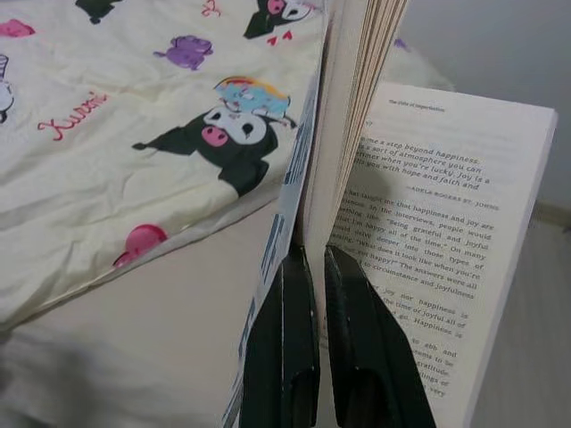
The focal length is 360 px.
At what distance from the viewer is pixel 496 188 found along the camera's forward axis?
0.514ft

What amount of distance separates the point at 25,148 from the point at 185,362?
0.348 metres

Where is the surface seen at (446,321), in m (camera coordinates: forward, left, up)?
(0.143, -0.063, -0.041)

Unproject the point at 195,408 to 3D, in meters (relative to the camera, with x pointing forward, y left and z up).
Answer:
(0.380, 0.091, -0.198)

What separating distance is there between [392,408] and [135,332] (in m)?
0.408

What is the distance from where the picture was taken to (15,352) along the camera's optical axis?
40.2 centimetres

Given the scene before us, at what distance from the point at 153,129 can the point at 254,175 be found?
0.553 ft

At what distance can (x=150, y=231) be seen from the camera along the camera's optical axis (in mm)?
453

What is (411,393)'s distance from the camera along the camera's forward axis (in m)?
0.066

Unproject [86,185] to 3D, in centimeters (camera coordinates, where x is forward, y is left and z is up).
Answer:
(46.0, 24.6, 3.9)

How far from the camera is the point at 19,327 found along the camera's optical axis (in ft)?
1.319

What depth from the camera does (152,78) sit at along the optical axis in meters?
0.642

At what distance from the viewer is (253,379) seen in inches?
2.65

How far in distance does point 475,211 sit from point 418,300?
0.045 m

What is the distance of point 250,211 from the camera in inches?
21.18

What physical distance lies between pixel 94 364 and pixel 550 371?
3.062 ft

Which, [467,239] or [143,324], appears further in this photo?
[143,324]

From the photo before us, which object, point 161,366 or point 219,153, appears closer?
point 161,366

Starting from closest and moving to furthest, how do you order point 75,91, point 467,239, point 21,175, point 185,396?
point 467,239
point 185,396
point 21,175
point 75,91

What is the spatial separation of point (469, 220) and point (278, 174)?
0.404 m

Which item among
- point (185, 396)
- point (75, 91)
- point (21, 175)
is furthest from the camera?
point (75, 91)

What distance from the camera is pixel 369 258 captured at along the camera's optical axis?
6.16 inches
